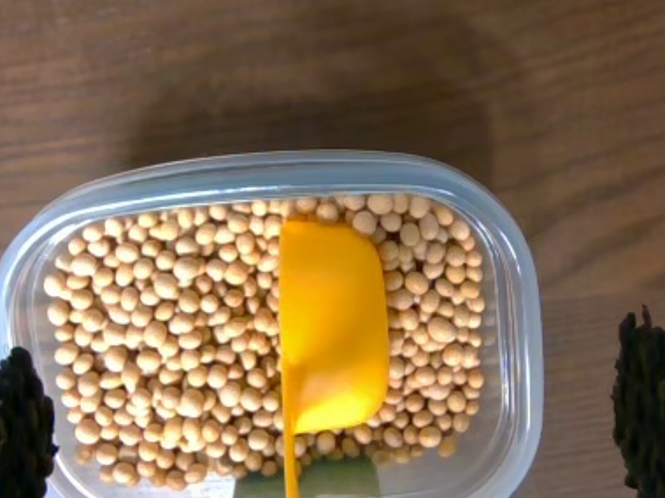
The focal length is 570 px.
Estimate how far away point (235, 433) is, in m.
0.19
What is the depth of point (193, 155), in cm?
23.0
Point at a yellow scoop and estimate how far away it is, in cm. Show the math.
Position in the image: (332, 290)
Opposite edges: (281, 364), (386, 360)
Span in the image = √((386 − 281)² + (364 − 360)²) = 105 px
Actual span ≈ 3.1 cm
Depth = focal length × actual span ÷ span in the image = 570 × 3.1 ÷ 105 = 16.8 cm
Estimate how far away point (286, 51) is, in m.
0.22
